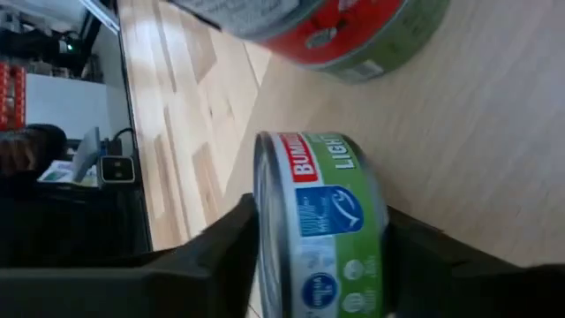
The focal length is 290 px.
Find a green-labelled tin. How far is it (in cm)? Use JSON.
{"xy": [320, 203], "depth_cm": 8.0}
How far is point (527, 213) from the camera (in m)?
0.100
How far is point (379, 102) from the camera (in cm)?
13.9
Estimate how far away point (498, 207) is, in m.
0.105
